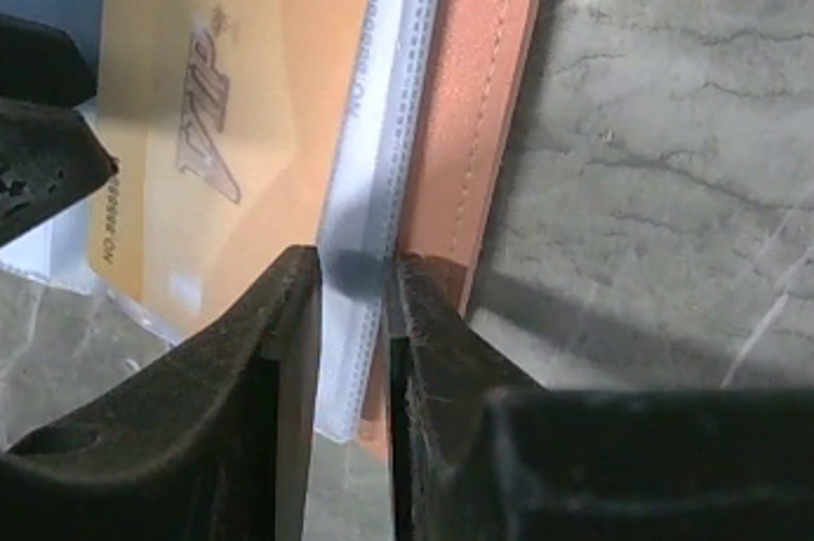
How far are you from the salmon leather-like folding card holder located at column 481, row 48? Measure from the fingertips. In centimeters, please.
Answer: 3.9
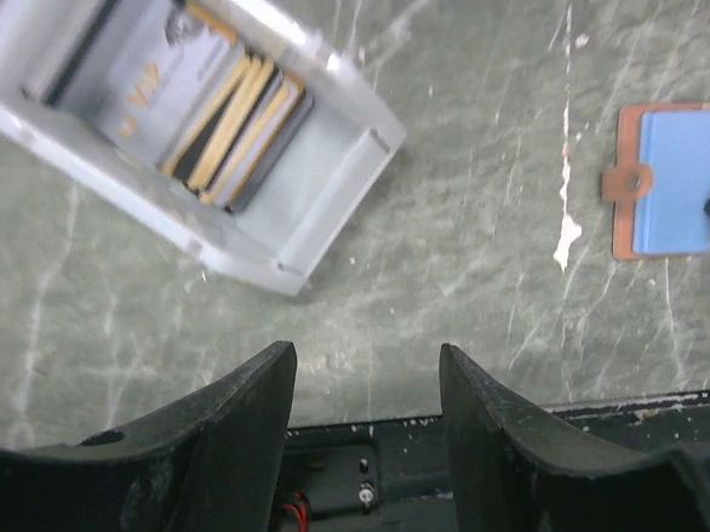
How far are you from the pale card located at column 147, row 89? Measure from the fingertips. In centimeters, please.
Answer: 22.9
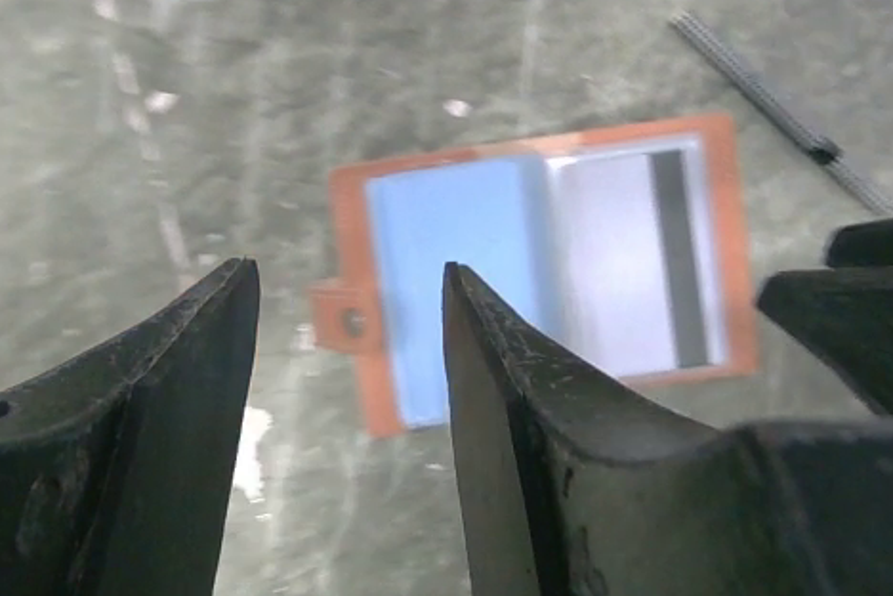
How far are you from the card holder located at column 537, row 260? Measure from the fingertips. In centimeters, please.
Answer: 15.0
